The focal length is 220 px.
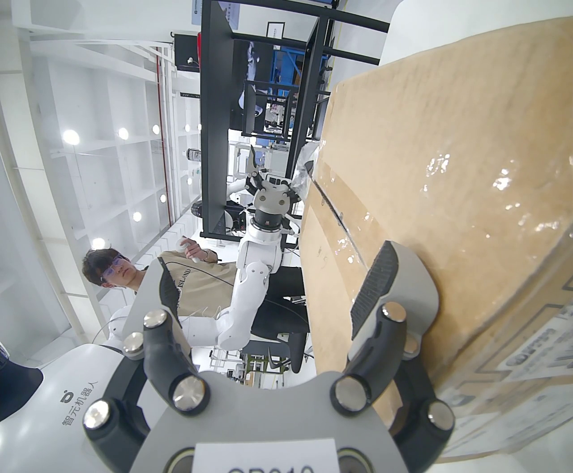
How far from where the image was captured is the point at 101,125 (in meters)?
4.109

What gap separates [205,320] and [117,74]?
595.4 centimetres

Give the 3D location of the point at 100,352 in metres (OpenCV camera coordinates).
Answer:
(-0.388, 0.246, 0.451)

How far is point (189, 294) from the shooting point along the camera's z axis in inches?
39.00

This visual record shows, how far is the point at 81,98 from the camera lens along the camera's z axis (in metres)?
3.564

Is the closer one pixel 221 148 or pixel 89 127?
pixel 221 148

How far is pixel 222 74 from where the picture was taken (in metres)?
0.790

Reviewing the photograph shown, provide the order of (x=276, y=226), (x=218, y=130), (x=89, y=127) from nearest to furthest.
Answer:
(x=276, y=226) → (x=218, y=130) → (x=89, y=127)

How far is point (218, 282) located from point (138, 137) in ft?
18.876

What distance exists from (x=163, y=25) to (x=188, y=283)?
13.075 ft

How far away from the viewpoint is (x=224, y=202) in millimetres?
1114

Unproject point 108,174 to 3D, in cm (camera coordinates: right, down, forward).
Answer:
(-370.9, -135.3, 450.0)

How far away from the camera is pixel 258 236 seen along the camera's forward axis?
18.15 inches

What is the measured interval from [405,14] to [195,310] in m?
1.141

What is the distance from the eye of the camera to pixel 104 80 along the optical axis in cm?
393.2

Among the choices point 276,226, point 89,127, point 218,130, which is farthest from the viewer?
point 89,127

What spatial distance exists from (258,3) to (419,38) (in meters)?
0.450

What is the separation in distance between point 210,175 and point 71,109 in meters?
4.732

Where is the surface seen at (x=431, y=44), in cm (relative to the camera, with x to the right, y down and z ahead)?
(23.6, -30.5, 31.1)

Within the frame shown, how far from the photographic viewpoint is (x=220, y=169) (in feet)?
3.087

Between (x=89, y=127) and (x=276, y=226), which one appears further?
(x=89, y=127)

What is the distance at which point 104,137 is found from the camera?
13.909 feet
